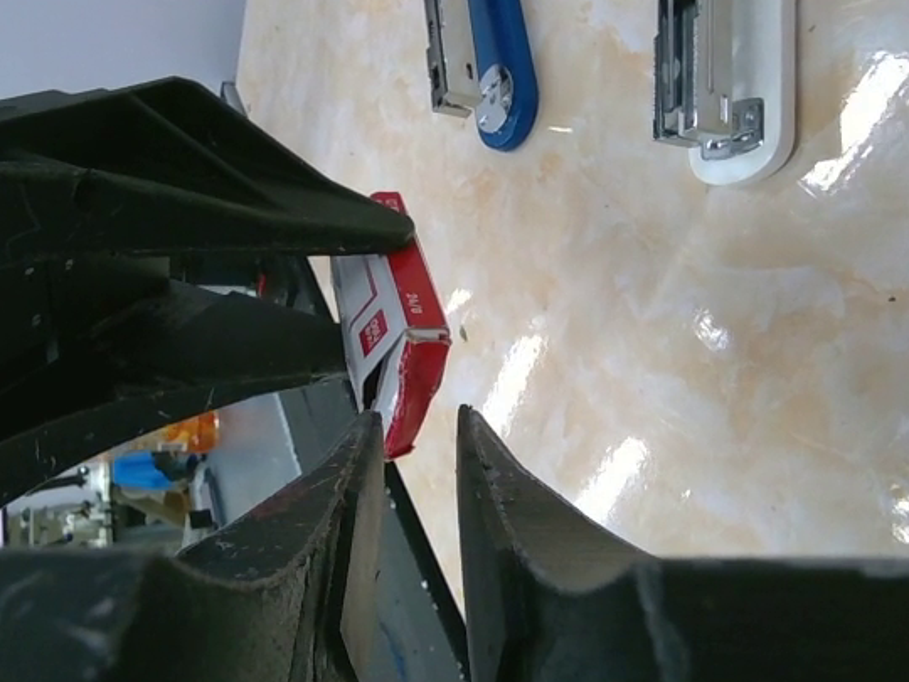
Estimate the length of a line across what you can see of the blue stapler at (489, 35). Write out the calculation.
True span: about 4.1 cm
Edge pixels: (429, 40), (526, 32)
Span in the image = sqrt((526 - 429)^2 + (40 - 32)^2) = 97 px
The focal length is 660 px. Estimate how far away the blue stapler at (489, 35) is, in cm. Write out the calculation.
Depth = focal length * true span / span in the image = 660 * 4.1 / 97 = 27.9 cm
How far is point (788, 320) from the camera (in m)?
0.178
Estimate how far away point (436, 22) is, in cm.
27.8
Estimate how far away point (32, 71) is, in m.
0.730
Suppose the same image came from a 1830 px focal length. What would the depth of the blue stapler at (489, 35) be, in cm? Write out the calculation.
Depth = focal length * true span / span in the image = 1830 * 4.1 / 97 = 77.4 cm
